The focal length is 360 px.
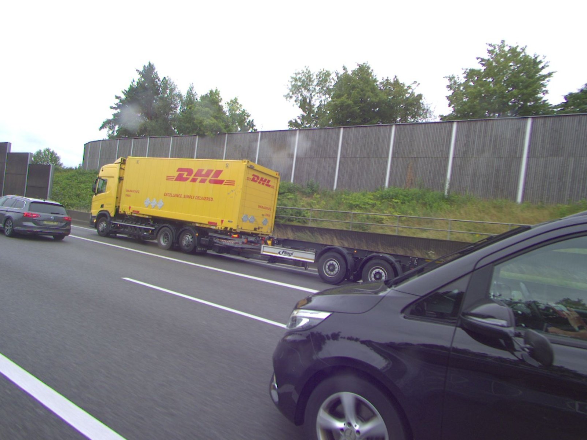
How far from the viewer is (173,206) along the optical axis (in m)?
15.9

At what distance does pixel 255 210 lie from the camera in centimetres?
1371

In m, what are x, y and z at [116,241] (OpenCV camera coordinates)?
(-8.25, 0.99, 16.89)

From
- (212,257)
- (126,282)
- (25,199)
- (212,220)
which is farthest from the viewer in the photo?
(25,199)

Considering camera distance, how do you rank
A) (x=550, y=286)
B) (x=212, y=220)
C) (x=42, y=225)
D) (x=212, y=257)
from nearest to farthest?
(x=550, y=286)
(x=42, y=225)
(x=212, y=220)
(x=212, y=257)

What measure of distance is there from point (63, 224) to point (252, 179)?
6626 mm

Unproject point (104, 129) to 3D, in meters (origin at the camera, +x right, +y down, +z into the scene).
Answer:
(-26.61, -12.19, 51.10)

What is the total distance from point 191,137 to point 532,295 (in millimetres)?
37588

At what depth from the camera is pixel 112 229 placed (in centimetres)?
1791

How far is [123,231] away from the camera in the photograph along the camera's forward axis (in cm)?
1754

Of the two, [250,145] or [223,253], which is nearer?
[223,253]

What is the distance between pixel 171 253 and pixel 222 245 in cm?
213

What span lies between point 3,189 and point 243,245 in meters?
34.7

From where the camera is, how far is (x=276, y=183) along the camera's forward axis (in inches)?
578

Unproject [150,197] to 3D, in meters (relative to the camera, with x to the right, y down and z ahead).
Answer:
(-6.61, -0.97, 16.73)

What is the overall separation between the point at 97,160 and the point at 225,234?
39.3m

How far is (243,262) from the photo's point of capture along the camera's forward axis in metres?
15.1

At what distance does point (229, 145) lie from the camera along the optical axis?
33.9 metres

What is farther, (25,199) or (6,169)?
(6,169)

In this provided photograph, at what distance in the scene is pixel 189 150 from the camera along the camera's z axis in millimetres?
36962

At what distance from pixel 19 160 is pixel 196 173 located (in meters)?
29.4

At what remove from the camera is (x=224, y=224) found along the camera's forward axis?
567 inches

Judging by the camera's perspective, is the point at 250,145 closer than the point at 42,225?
No
